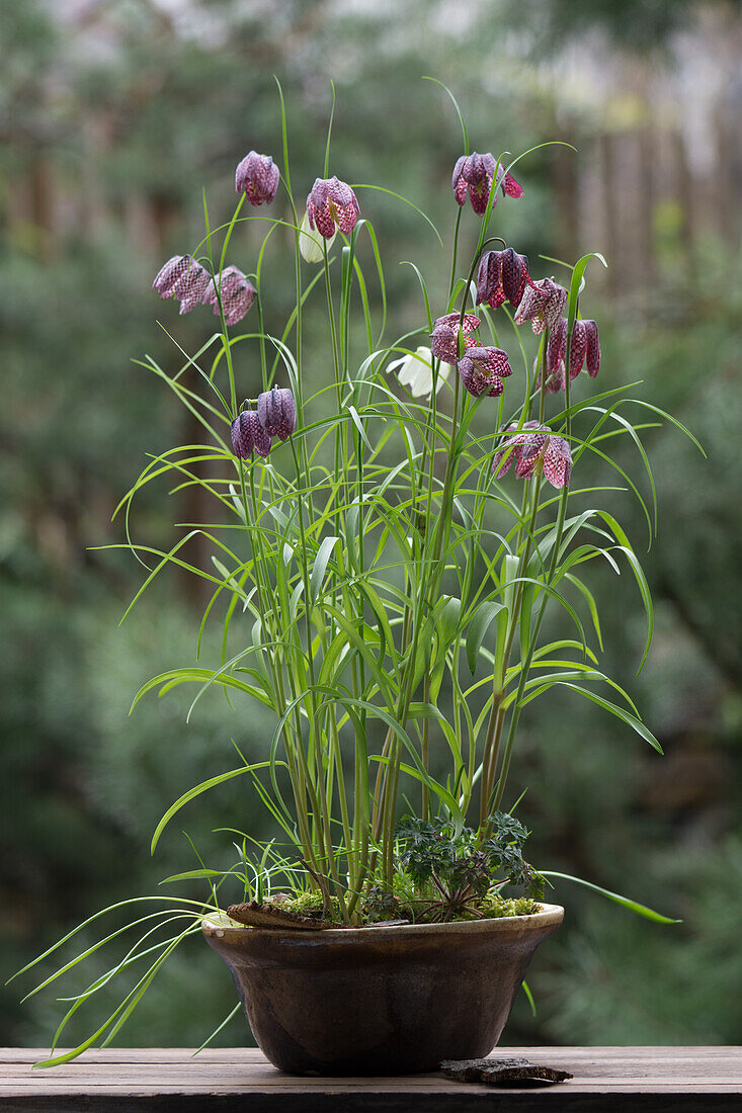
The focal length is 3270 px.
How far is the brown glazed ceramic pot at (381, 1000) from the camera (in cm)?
185.9
